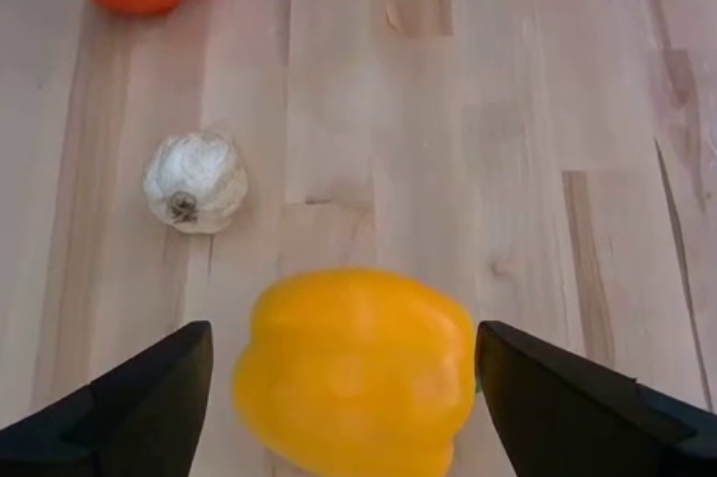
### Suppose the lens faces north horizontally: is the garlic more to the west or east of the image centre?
west

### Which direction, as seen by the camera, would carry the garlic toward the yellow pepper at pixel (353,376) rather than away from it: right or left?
right

